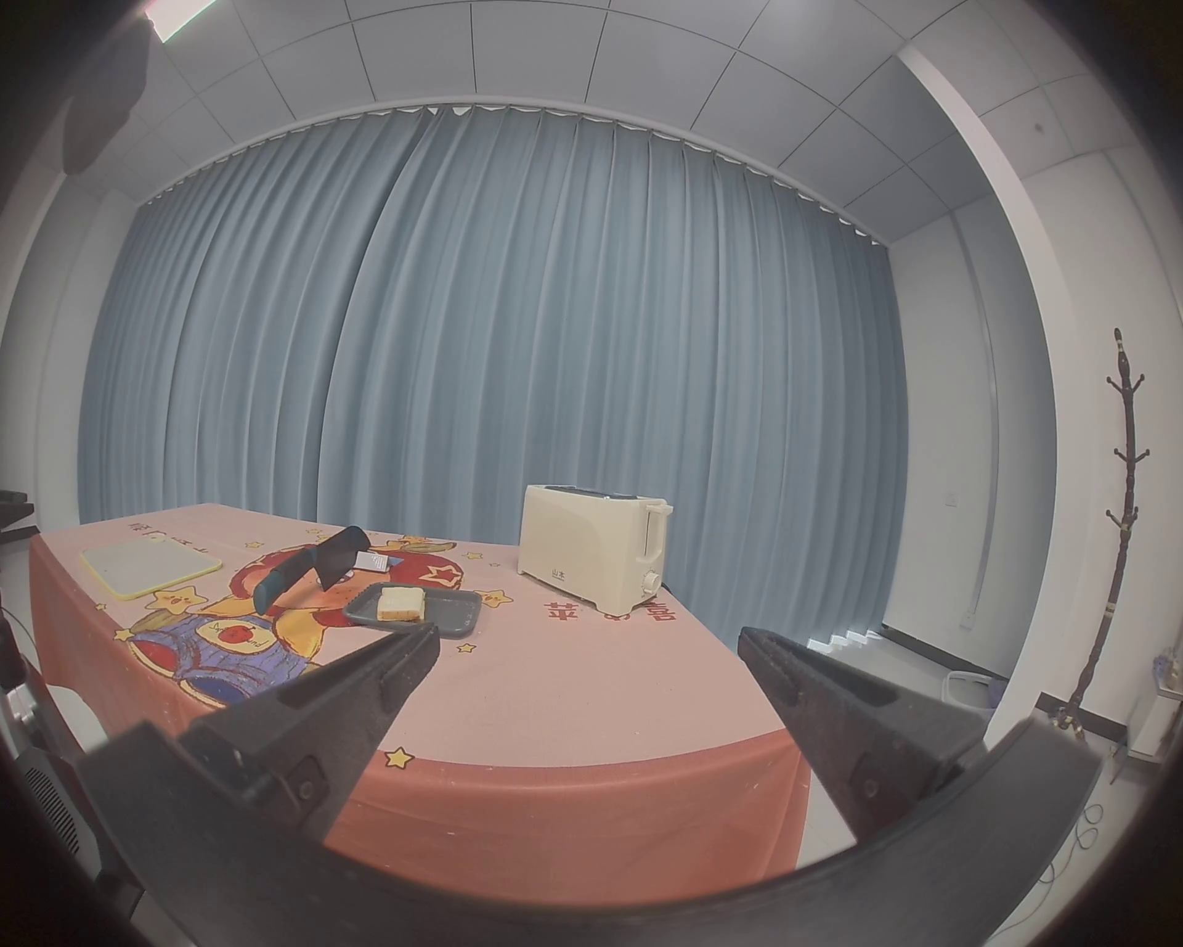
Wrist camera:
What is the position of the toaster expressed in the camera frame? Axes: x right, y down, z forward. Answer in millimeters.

(-2, 97, 441)

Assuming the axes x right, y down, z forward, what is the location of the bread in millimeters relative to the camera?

(-215, 146, 317)

